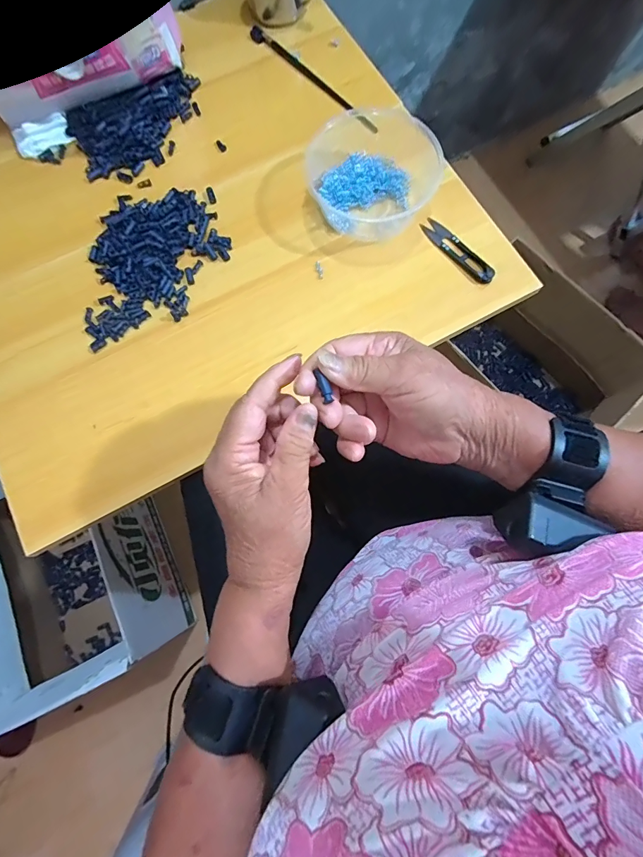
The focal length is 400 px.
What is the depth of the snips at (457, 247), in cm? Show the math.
Opposite edges: (424, 224), (491, 282)
Physical size across the view: about 10.0 cm
Apparent size = sqrt((491 - 424)^2 + (282 - 224)^2) = 89 px
Distance = focal length * physical size / apparent size = 400 * 10.0 / 89 = 44.9 cm
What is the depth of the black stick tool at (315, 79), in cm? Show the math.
Opposite edges: (250, 29), (376, 133)
Physical size across the view: about 20.8 cm
Apparent size = sqrt((376 - 250)^2 + (133 - 29)^2) = 163 px
Distance = focal length * physical size / apparent size = 400 * 20.8 / 163 = 51.0 cm
